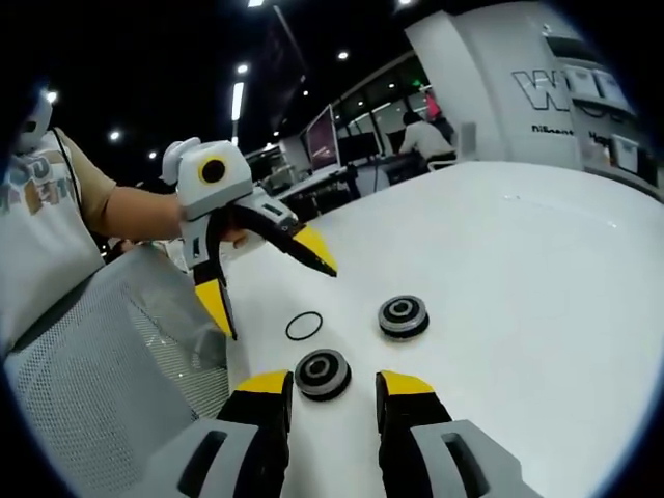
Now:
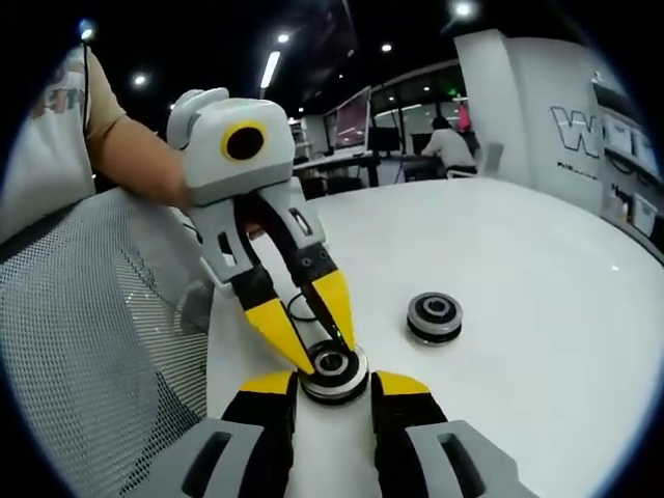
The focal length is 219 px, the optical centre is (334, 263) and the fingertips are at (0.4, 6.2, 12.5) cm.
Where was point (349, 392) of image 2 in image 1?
[335, 387]
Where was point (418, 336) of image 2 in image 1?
[390, 335]
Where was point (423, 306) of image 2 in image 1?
[389, 310]
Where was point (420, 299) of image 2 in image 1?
[388, 304]
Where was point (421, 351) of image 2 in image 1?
[395, 347]
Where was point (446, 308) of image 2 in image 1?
[409, 308]
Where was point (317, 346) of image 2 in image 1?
[308, 356]
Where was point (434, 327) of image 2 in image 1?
[401, 325]
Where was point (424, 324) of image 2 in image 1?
[392, 324]
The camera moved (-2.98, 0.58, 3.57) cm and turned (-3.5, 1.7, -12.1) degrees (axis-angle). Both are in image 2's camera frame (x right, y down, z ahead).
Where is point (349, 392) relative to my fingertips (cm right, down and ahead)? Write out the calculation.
Match in image 1: (335, 387)
Lens distortion: too large to triangulate
Depth ~ 10.4 cm
Right of the camera ~ 0.8 cm
Down from the camera ~ 7.0 cm
Offset = (right, down, depth) - fingertips = (0.8, 7.0, 10.4) - (0.4, 6.2, 12.5) = (0.4, 0.8, -2.1) cm
If I closed now, would that point be between the fingertips? yes
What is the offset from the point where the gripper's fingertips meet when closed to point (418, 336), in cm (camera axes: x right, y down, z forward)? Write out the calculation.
Match in image 1: (390, 335)
Lens distortion: too large to triangulate
Depth ~ 13.9 cm
Right of the camera ~ 5.8 cm
Down from the camera ~ 5.1 cm
Offset = (right, down, depth) - fingertips = (5.8, 5.1, 13.9) - (0.4, 6.2, 12.5) = (5.4, -1.1, 1.4) cm
If I closed now, would that point be between the fingertips? no
